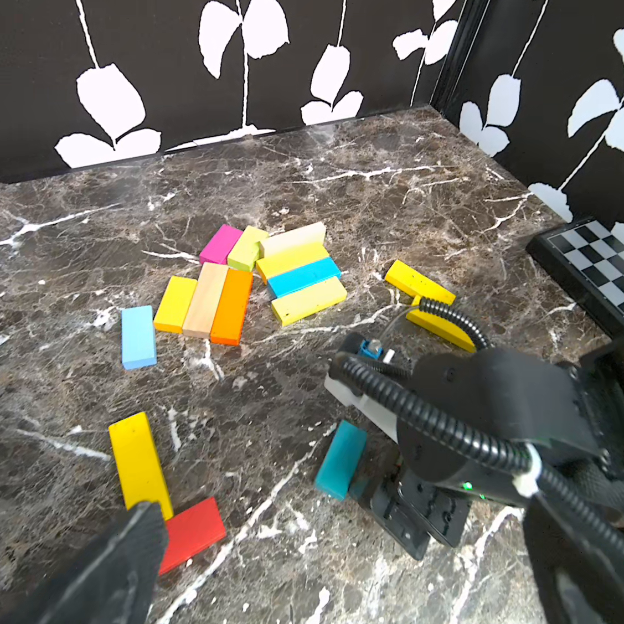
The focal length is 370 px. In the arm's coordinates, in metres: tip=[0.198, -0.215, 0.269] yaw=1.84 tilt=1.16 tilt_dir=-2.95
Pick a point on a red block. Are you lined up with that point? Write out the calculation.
Red block: pixel (195, 528)
Going straight down, the gripper lands at: (280, 589)
Gap right in the image: about -0.070 m
Gap up in the image: about 0.035 m
Image right, in the arm's axes = (cos(yaw), sin(yaw)) = (cos(1.84), sin(1.84)) = (-0.266, 0.964)
Image up, in the arm's axes = (-sin(yaw), cos(yaw)) = (-0.964, -0.266)
Move = gap right * image right + gap up * image up = -0.070 * (-0.266, 0.964) + 0.035 * (-0.964, -0.266) = (-0.015, -0.077) m
Target = tip + move = (0.198, -0.215) + (-0.015, -0.077) = (0.183, -0.292) m
Length of the move = sqrt((-0.015)^2 + (-0.077)^2) = 0.078 m
Lined up (within 0.02 m)? 0.078 >= 0.02, so no
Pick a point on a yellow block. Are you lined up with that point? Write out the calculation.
Yellow block: pixel (143, 484)
Going straight down, the gripper lands at: (280, 589)
Gap right in the image: about -0.118 m
Gap up in the image: about 0.063 m
Image right, in the arm's axes = (cos(yaw), sin(yaw)) = (cos(1.84), sin(1.84)) = (-0.266, 0.964)
Image up, in the arm's axes = (-sin(yaw), cos(yaw)) = (-0.964, -0.266)
Move = gap right * image right + gap up * image up = -0.118 * (-0.266, 0.964) + 0.063 * (-0.964, -0.266) = (-0.029, -0.131) m
Target = tip + move = (0.198, -0.215) + (-0.029, -0.131) = (0.169, -0.346) m
Length of the move = sqrt((-0.029)^2 + (-0.131)^2) = 0.134 m
Lined up (within 0.02 m)? 0.134 >= 0.02, so no
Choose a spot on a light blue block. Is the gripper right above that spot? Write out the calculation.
Light blue block: pixel (135, 318)
Going straight down, the gripper lands at: (280, 589)
Gap right in the image: about -0.171 m
Gap up in the image: about 0.212 m
Image right, in the arm's axes = (cos(yaw), sin(yaw)) = (cos(1.84), sin(1.84)) = (-0.266, 0.964)
Image up, in the arm's axes = (-sin(yaw), cos(yaw)) = (-0.964, -0.266)
Move = gap right * image right + gap up * image up = -0.171 * (-0.266, 0.964) + 0.212 * (-0.964, -0.266) = (-0.159, -0.221) m
Target = tip + move = (0.198, -0.215) + (-0.159, -0.221) = (0.039, -0.436) m
Length of the move = sqrt((-0.159)^2 + (-0.221)^2) = 0.272 m
Lined up (within 0.02 m)? 0.272 >= 0.02, so no
